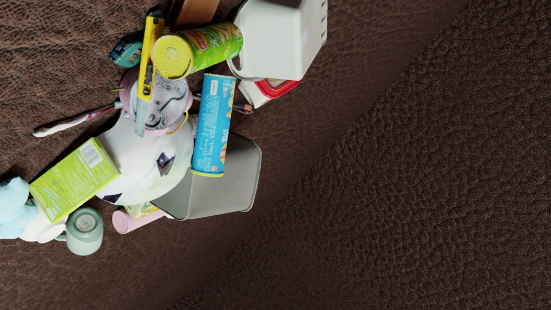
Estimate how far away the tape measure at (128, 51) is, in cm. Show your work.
Edge pixels: (128, 35), (128, 67)
Real size across the view ≈ 5.1 cm
Size in pixels = 67 − 35 = 32 px
Focal length ≈ 480 px
Depth = focal length × real size / size in pixels = 480 × 5.1 / 32 = 76.5 cm
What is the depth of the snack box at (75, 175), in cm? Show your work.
Edge pixels: (38, 206), (107, 153)
Real size across the view ≈ 15.8 cm
Size in pixels = √((107 − 38)² + (206 − 153)²) = 87 px
Depth = focal length × real size / size in pixels = 480 × 15.8 / 87 = 87.2 cm
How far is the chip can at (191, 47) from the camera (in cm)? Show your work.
Edge pixels: (152, 61), (243, 40)
Real size across the view ≈ 15.9 cm
Size in pixels = √((243 − 152)² + (61 − 40)²) = 93 px
Depth = focal length × real size / size in pixels = 480 × 15.9 / 93 = 82.1 cm
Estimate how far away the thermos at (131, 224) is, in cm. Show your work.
Edge pixels: (115, 229), (160, 209)
Real size across the view ≈ 13.7 cm
Size in pixels = √((160 − 115)² + (229 − 209)²) = 49 px
Depth = focal length × real size / size in pixels = 480 × 13.7 / 49 = 134.2 cm
